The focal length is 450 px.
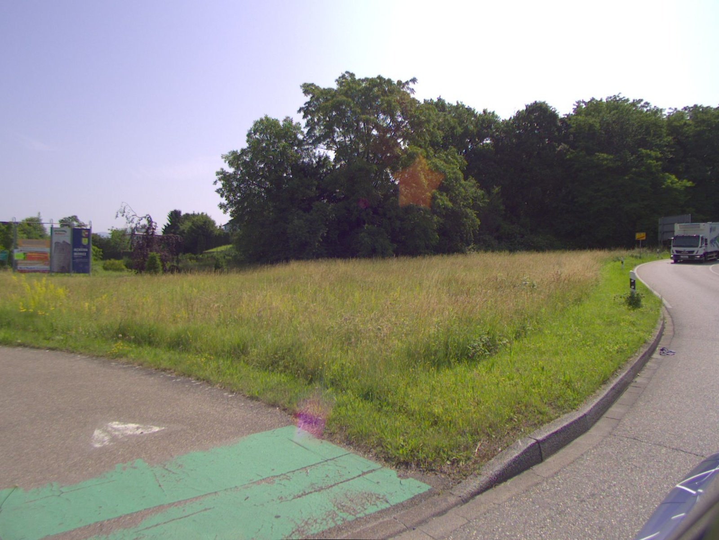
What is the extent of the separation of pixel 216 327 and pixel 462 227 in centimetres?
5216

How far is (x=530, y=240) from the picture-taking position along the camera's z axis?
61.9 m

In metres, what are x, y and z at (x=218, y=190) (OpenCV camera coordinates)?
(-15.94, -8.60, 49.23)

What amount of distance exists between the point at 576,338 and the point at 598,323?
1947mm

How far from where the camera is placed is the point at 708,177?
7064cm

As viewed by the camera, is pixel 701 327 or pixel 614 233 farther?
pixel 614 233

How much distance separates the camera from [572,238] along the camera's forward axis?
2541 inches

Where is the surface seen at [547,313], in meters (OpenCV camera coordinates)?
(4.09, 0.91, 10.04)

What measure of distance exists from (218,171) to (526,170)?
153 ft

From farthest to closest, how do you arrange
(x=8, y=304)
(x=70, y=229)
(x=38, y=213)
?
(x=38, y=213) > (x=70, y=229) > (x=8, y=304)

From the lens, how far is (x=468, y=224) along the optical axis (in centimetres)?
5505

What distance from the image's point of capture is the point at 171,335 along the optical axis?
7.29 meters

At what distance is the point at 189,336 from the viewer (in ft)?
22.9

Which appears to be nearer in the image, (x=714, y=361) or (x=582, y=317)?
(x=714, y=361)

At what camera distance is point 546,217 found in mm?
67061

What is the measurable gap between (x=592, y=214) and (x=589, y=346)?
65.7 meters

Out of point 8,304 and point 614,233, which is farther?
point 614,233

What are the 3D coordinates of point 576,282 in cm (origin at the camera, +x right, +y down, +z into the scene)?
(622, 35, 1325)

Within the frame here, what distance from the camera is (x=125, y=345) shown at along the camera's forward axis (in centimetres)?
716

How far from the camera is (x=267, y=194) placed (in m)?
47.5

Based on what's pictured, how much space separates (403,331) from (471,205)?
2132 inches

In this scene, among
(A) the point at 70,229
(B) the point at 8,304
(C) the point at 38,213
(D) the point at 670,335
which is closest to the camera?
(D) the point at 670,335

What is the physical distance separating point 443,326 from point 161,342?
4630 mm
